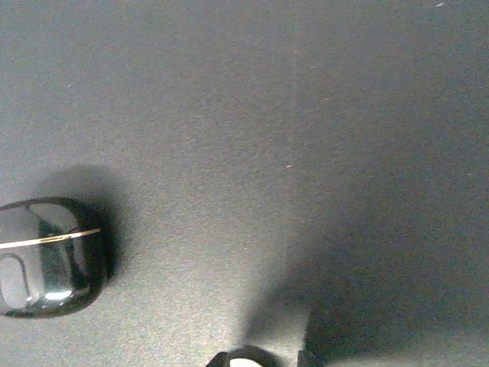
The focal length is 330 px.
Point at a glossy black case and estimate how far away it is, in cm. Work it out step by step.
Position in the image: (38, 251)
Edges: (32, 199), (46, 316)
Size in the image = √((46 − 32)² + (316 − 199)²) = 118 px
Actual size ≈ 4.3 cm
Depth = focal length × actual size / size in the image = 330 × 4.3 / 118 = 12.0 cm
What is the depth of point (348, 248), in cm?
10.5
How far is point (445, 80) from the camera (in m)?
0.095
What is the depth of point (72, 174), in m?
0.136
